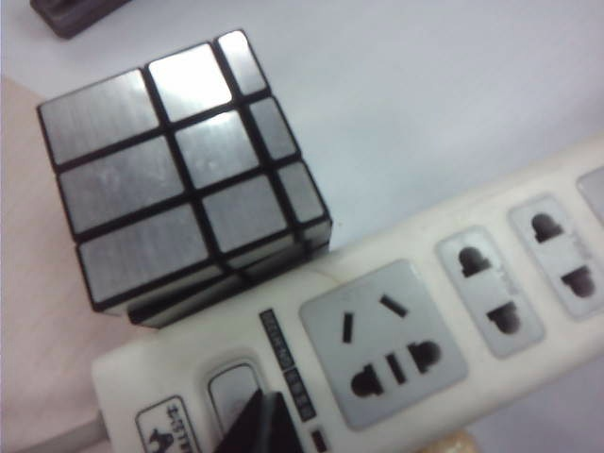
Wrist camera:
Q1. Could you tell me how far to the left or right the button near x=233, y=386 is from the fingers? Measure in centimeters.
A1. 1.0 centimeters to the left or so.

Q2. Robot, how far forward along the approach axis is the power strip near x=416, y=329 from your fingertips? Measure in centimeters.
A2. The power strip near x=416, y=329: 2.1 centimeters.

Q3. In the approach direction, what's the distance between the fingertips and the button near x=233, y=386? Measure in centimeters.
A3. About 1.1 centimeters along the axis.

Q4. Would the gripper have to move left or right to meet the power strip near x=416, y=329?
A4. Right!

